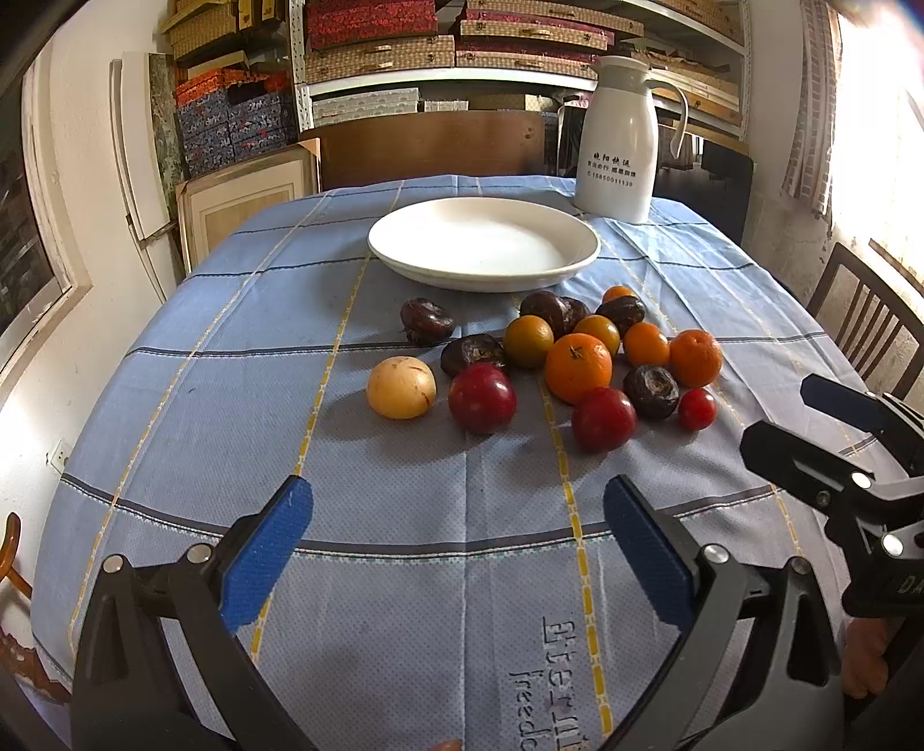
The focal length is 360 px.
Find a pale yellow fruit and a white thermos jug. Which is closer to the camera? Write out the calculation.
Pale yellow fruit: pixel (402, 387), depth ≈ 20.9 cm
White thermos jug: pixel (617, 157), depth ≈ 44.0 cm
Comparison: 20.9 < 44.0
Closer to the camera: pale yellow fruit
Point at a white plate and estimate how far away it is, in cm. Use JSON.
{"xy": [476, 244], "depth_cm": 40.5}
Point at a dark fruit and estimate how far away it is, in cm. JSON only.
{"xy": [649, 387], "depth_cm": 21.5}
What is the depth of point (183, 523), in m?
0.161
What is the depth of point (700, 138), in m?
1.116
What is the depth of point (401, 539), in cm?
16.7
